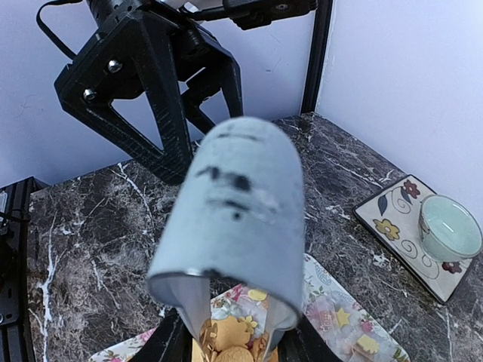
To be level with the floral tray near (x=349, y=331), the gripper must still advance 7.9 centimeters.
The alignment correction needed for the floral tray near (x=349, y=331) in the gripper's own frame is 12.8 centimeters right and 16.5 centimeters down.
